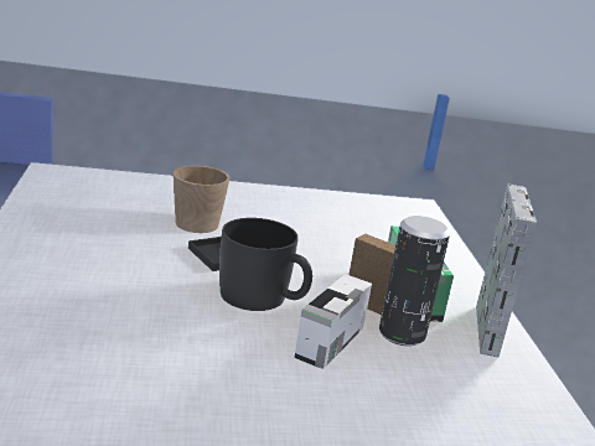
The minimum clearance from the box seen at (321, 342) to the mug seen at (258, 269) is 2.9 cm.
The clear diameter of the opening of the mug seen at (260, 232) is 7.8 cm.
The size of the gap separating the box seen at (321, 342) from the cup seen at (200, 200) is 24.1 cm.
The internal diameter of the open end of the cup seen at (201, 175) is 6.6 cm.
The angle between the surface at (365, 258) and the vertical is 0 degrees.
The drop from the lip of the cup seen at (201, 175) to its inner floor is 6.4 cm.
